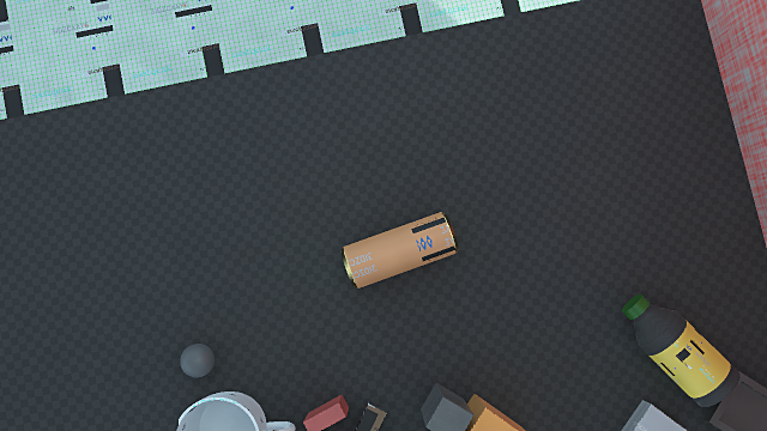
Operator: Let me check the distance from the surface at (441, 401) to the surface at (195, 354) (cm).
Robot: About 29cm
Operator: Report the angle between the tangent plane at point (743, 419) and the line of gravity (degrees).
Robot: About 90°
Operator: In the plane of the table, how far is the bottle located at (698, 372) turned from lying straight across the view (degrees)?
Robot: About 45°
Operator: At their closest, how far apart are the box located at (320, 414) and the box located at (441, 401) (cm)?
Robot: About 9cm
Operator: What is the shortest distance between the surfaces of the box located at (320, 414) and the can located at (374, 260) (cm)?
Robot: About 13cm
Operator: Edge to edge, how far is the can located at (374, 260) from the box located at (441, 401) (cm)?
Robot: About 14cm
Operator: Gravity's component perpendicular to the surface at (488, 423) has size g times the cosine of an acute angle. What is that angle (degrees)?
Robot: About 0°
